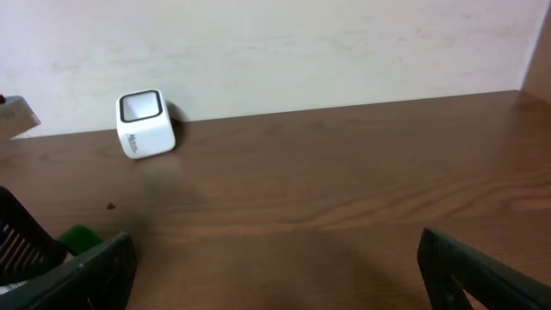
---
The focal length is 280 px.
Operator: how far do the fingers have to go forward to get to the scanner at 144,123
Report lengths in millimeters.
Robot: 374mm.
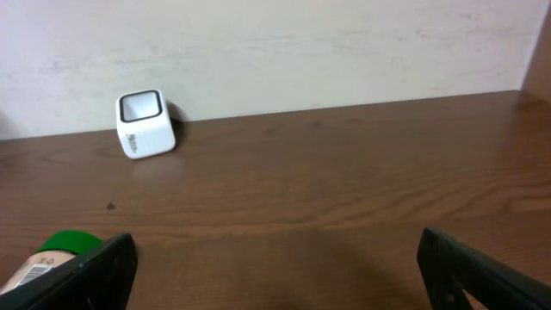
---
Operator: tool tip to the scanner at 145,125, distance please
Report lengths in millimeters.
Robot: 436mm.
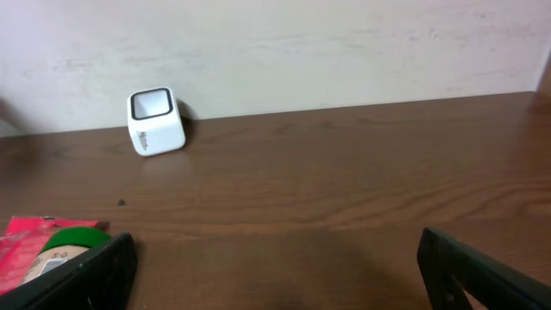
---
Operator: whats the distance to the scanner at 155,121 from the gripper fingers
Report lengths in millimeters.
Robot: 435mm.
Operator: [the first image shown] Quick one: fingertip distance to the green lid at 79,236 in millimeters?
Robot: 241mm.
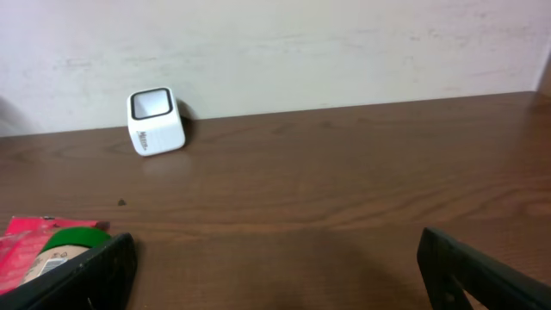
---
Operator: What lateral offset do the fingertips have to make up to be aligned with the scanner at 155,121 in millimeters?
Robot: 202mm to the left.
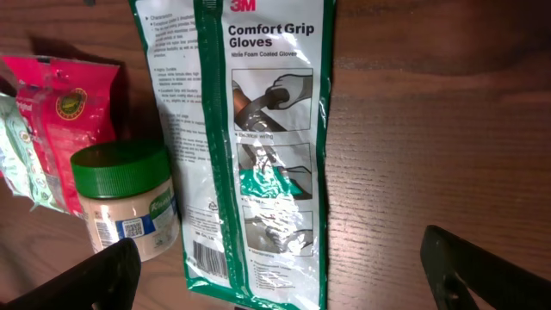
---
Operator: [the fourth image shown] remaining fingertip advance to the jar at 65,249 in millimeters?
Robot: 106mm.
